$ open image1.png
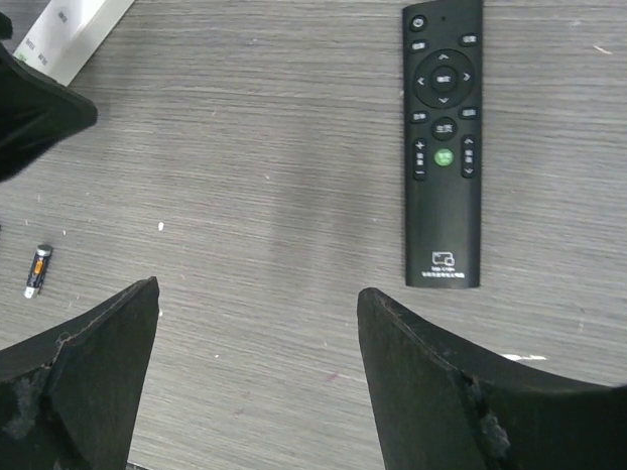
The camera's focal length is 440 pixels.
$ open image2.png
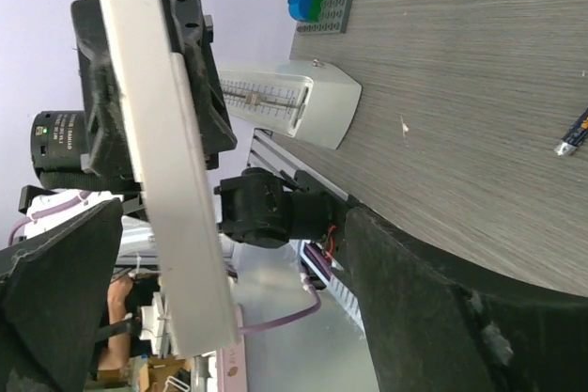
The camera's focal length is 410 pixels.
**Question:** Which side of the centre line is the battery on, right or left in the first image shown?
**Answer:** Left.

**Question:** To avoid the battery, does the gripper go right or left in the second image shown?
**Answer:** Left.

